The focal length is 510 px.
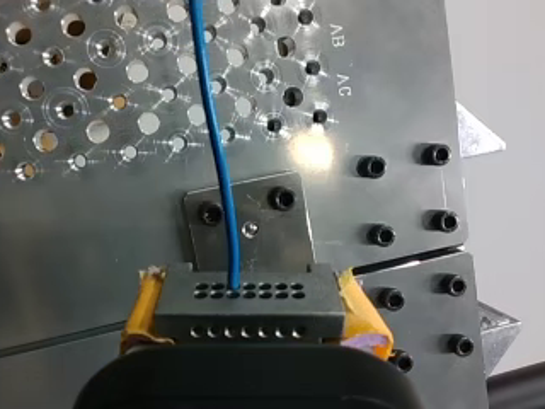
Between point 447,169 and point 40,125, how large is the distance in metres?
0.171

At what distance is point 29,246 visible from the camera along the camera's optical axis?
0.646 ft

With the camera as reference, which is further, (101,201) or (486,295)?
(486,295)

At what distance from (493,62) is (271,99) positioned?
11.8 centimetres

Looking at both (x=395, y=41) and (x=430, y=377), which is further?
(x=430, y=377)

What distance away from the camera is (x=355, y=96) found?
22.1 centimetres

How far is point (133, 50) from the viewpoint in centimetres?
19.8

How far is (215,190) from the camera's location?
0.208 m

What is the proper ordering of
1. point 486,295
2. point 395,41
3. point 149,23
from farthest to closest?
point 486,295
point 395,41
point 149,23

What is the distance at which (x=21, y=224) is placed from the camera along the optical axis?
195mm

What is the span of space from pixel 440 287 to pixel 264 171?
0.320ft

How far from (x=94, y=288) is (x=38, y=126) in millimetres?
67

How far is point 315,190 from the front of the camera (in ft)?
0.727

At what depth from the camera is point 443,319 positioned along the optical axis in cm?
24.1

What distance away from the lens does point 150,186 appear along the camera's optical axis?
0.205 metres

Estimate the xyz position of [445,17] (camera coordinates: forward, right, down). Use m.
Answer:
(0.225, 0.072, -0.078)

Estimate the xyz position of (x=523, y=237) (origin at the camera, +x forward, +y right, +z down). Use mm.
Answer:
(287, 135, 18)
